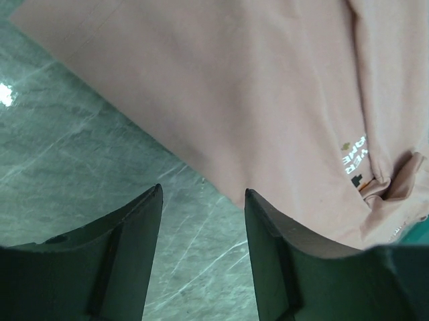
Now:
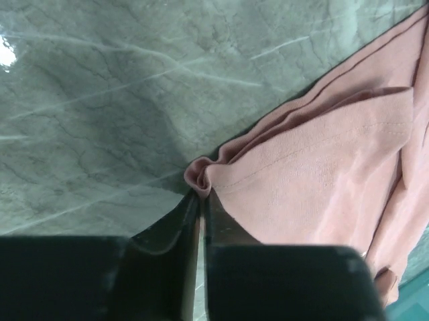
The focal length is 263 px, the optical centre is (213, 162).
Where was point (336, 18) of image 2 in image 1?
out of view
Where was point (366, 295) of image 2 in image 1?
on the gripper
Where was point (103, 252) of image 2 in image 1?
on the gripper
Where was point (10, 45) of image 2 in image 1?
out of view
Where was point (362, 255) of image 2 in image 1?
[358, 158]
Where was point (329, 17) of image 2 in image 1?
out of view
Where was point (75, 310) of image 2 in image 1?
on the gripper
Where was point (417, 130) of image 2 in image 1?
out of view
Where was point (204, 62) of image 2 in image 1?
out of view
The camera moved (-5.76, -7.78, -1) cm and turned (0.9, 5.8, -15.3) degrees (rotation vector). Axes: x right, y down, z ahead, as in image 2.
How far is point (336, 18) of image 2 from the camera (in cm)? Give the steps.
Same point in image 1: out of view, so can't triangulate
Estimated depth ≈ 12.3 cm
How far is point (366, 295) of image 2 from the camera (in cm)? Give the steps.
Same point in image 1: it moves with the camera, so can't triangulate
Estimated depth ≈ 3.0 cm
